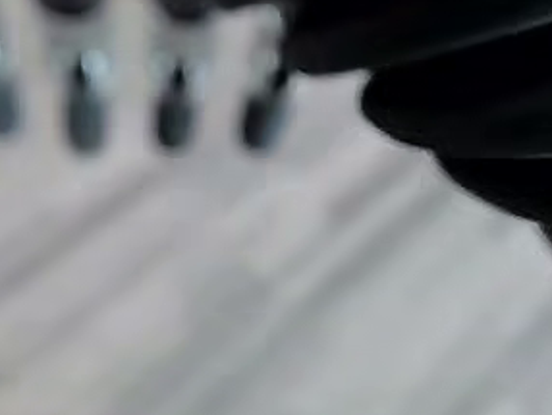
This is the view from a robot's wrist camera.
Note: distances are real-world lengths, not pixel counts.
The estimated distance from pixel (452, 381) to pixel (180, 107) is 63.1 cm.
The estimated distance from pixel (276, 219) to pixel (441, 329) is 22.6 cm.
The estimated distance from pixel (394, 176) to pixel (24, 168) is 44.1 cm.
